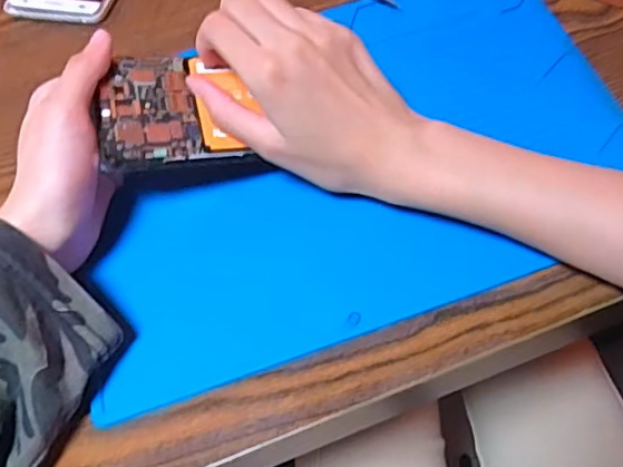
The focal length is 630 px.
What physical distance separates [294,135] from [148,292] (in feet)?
0.373

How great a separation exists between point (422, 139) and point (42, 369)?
205 millimetres

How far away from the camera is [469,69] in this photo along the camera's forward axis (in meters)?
0.393

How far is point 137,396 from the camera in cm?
31.5

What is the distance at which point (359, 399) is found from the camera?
298 millimetres

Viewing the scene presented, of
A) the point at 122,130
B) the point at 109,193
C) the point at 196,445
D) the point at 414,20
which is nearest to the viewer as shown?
the point at 196,445

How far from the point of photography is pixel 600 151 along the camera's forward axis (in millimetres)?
339

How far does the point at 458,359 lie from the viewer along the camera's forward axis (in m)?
0.300

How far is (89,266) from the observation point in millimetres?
353

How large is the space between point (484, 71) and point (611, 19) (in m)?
0.095

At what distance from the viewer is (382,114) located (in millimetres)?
317

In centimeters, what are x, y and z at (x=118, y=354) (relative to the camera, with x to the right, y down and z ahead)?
(-9.4, 6.0, 32.4)

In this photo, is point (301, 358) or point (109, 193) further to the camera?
point (109, 193)

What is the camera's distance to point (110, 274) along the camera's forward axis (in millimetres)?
348

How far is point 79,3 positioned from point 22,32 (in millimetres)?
45

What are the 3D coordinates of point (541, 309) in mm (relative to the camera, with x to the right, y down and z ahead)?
(115, 38, 305)

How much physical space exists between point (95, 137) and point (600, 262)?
0.255 metres

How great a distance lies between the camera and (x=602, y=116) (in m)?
0.353

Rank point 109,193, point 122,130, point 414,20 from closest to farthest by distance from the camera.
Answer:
point 122,130, point 109,193, point 414,20

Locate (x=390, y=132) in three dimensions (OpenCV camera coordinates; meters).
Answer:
(0.040, -0.051, 0.315)

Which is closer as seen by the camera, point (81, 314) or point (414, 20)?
point (81, 314)

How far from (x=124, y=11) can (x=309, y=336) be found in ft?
0.945

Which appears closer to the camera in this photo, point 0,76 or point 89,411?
point 89,411
